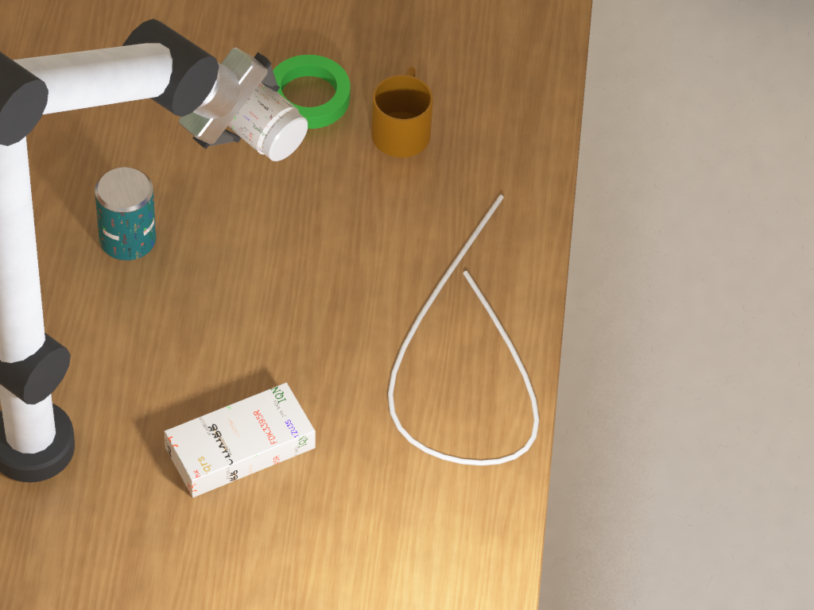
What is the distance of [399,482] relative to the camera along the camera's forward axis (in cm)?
347.5

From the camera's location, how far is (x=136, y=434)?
11.492 feet

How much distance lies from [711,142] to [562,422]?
0.650m

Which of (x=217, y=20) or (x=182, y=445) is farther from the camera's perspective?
(x=217, y=20)

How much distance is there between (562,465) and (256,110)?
48.30 inches

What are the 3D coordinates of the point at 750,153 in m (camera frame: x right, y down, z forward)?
(0.592, -0.261, 4.873)

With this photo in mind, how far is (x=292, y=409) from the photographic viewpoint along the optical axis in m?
3.486

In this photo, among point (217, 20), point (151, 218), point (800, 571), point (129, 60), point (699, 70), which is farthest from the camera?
point (699, 70)

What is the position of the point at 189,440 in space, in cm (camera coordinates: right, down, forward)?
(-26.6, 16.6, 345.4)

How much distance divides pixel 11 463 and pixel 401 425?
483 mm

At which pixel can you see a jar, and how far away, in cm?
(269, 124), 343.6 cm

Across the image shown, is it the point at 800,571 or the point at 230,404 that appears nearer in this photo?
the point at 230,404

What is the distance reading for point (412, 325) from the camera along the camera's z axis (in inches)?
142.14

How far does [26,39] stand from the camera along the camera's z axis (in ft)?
12.729

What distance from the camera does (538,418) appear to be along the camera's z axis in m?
3.531

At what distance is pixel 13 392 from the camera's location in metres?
3.310

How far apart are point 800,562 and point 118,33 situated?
1.368m

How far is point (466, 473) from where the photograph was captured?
3486mm
